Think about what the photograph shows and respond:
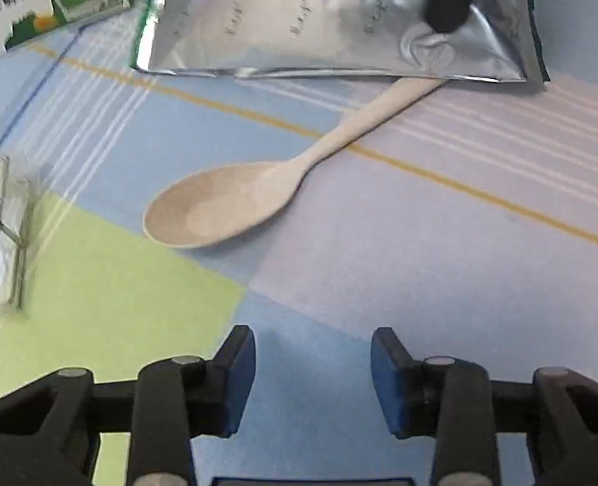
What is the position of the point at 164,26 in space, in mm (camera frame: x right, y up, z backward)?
(-68, 108, -240)

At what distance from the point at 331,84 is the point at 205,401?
0.574 feet

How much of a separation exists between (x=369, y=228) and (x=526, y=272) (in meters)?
0.07

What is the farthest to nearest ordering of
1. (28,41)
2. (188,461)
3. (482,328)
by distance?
(28,41), (482,328), (188,461)

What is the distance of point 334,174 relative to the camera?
21.8 centimetres

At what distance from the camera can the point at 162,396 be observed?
0.09m

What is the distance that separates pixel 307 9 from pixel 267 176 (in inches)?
3.02

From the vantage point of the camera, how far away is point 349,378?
18.7cm

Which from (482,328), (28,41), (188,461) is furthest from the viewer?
(28,41)

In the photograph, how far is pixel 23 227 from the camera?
23.3 cm

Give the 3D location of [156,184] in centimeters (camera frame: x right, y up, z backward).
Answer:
(-6.5, 2.6, -23.2)

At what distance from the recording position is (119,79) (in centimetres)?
26.2

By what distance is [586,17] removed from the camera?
8.93 inches

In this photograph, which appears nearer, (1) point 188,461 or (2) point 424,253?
(1) point 188,461

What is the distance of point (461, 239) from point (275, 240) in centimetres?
7.5

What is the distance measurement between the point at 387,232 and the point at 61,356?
150mm

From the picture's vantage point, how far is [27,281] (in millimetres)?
227

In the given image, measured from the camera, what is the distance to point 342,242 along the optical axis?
0.21 m

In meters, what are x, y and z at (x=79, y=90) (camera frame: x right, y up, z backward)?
(-0.123, 0.084, -0.264)

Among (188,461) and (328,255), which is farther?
(328,255)

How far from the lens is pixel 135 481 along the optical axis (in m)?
0.06

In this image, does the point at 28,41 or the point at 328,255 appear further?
the point at 28,41
